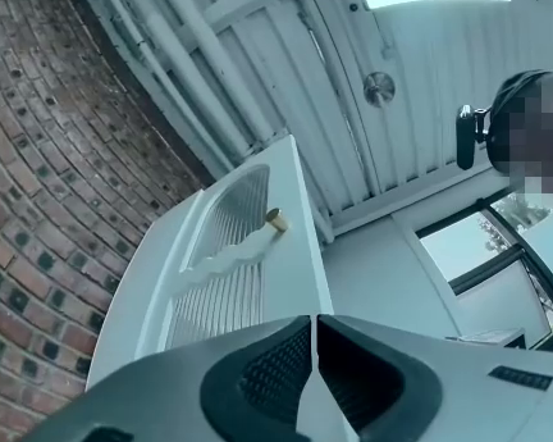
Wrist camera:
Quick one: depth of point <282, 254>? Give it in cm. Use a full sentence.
Point <282, 254> sits 19 cm from the camera.
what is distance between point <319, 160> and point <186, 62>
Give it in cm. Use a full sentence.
A string stretched from point <319, 160> to point <186, 62> would measure 116 cm.
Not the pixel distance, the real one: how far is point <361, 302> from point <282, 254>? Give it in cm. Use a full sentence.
From point <361, 302> to point <282, 254> it is 140 cm.
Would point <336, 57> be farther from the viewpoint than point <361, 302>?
No.
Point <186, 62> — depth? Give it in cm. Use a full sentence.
The distance from the camera to point <186, 62> is 79 cm.
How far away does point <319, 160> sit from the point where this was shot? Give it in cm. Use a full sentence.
The camera sees point <319, 160> at a depth of 156 cm.
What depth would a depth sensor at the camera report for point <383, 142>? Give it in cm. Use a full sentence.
From where the picture was taken, point <383, 142> is about 140 cm away.
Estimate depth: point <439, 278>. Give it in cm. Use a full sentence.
Looking through the camera, point <439, 278> is about 105 cm away.
